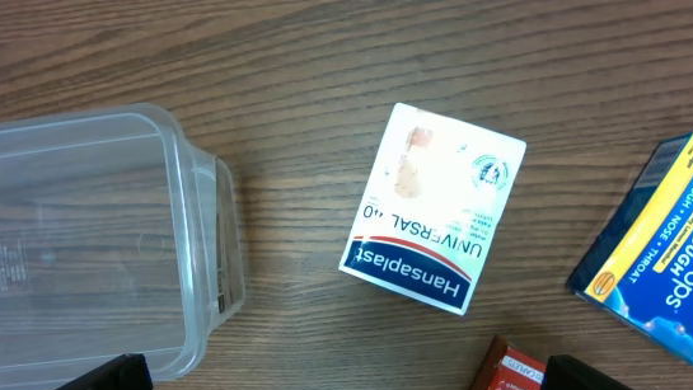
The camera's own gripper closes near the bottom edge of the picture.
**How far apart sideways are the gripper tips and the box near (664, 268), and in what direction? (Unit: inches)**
7.3 inches right

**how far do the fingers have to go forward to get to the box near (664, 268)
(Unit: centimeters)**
13.2 centimeters

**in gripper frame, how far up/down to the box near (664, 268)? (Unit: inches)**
1.9 inches down

